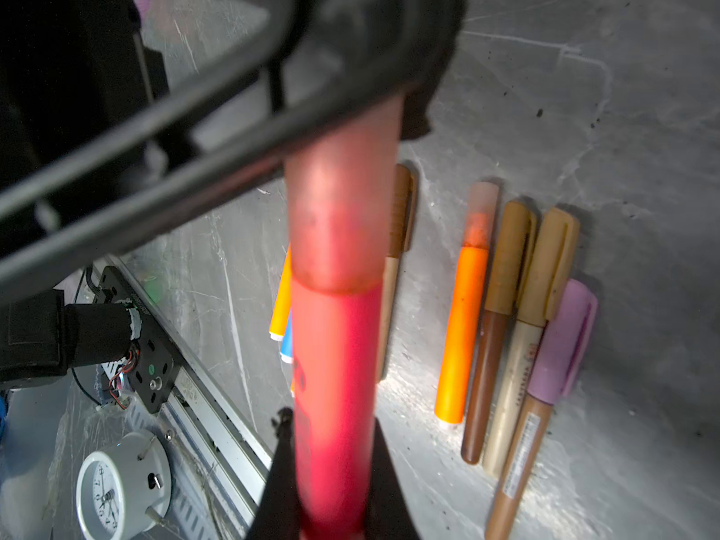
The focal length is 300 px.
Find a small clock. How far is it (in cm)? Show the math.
Pixel: (124, 486)
Opposite edges: (75, 495), (172, 478)
Span in pixels = sqrt((172 - 75)^2 + (495 - 478)^2) = 98 px
Actual span: about 9.4 cm
Depth = focal length * actual span / span in pixels = 300 * 9.4 / 98 = 28.8 cm
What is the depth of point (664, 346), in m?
0.14
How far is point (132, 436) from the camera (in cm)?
31.6
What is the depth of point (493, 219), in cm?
17.6
